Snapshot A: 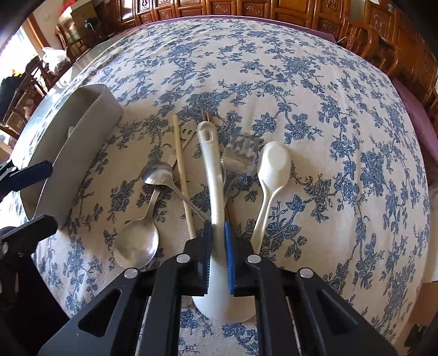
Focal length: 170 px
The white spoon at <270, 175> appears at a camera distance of 13.5cm.
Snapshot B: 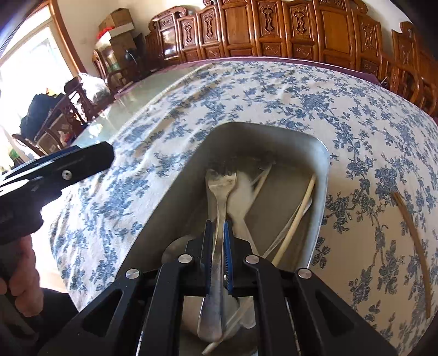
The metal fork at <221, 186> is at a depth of 17.6cm.
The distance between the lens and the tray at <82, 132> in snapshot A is 14.6cm.
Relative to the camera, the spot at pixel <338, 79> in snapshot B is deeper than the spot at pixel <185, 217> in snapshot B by 14.8cm.
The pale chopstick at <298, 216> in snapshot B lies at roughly 14.2cm from the camera.
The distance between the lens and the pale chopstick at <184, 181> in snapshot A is 15.6cm.
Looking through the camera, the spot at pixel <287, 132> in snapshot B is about 15.5cm away.
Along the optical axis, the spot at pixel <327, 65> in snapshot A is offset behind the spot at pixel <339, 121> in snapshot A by 5.1cm.
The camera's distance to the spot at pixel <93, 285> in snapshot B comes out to 14.9cm.
